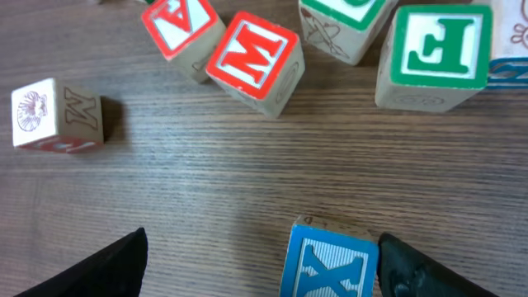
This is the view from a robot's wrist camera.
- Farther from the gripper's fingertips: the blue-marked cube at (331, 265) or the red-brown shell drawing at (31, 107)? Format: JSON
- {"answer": "red-brown shell drawing"}
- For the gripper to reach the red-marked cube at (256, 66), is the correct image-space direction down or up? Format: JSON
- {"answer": "up"}
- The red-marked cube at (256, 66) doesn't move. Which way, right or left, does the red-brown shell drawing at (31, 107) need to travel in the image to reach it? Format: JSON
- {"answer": "right"}
